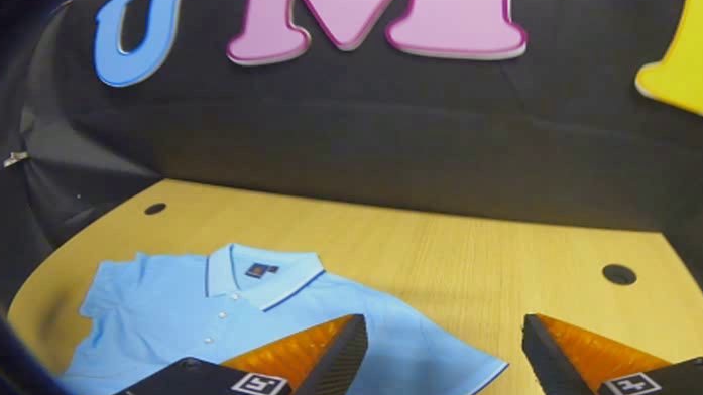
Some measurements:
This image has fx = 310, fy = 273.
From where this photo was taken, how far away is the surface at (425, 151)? 427 millimeters
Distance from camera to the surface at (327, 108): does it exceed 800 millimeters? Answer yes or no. No
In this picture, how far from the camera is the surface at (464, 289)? 354 millimeters
